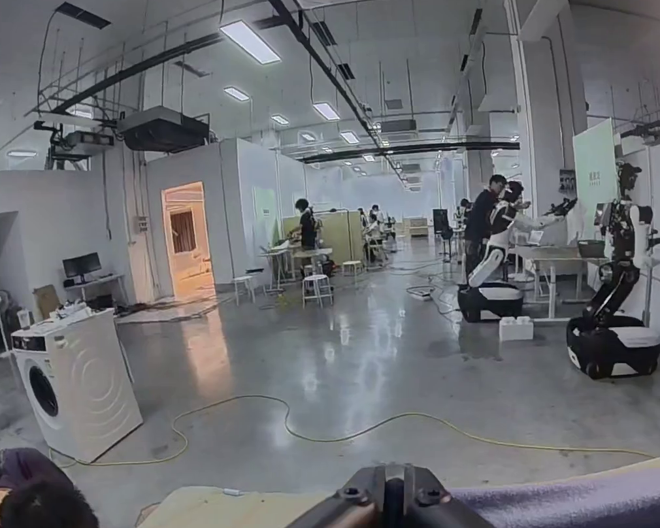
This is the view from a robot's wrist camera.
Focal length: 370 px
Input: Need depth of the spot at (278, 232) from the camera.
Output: It's roughly 7.084 meters from the lens.
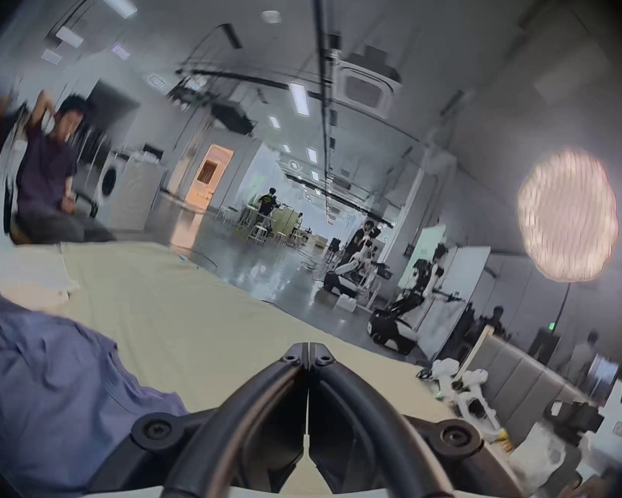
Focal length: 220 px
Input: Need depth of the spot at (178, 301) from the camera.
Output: It's roughly 0.625 meters from the lens.
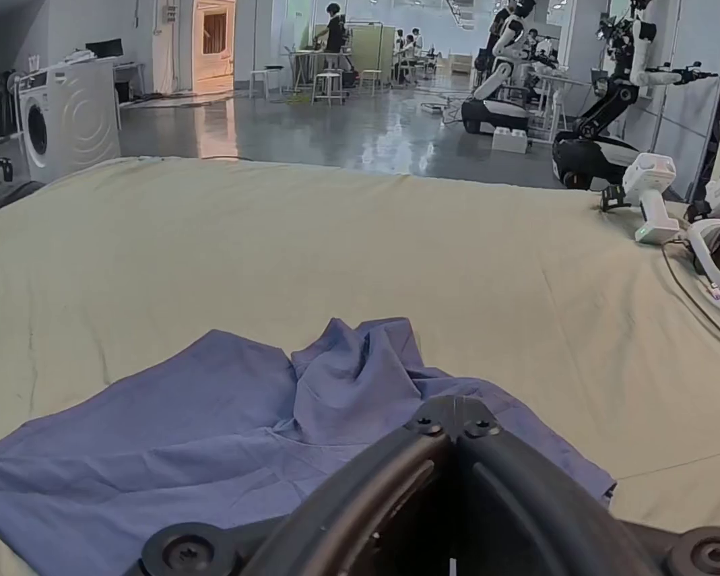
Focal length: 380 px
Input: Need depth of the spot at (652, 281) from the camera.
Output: It's roughly 0.498 meters from the lens.
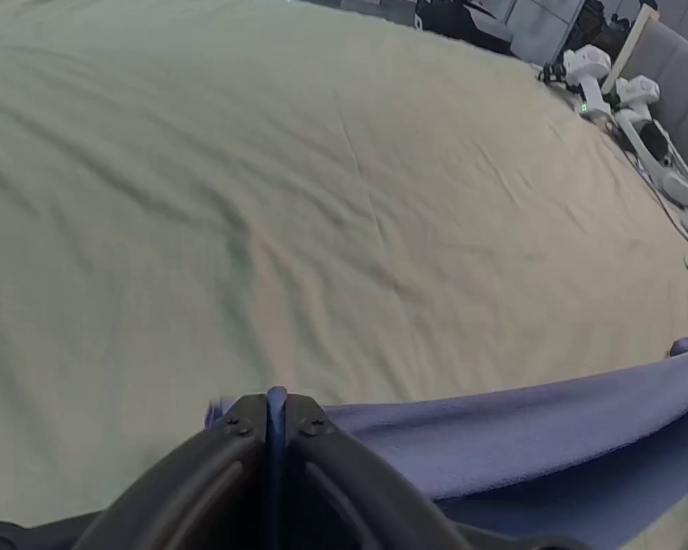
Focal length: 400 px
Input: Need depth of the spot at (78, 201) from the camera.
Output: It's roughly 0.276 meters from the lens.
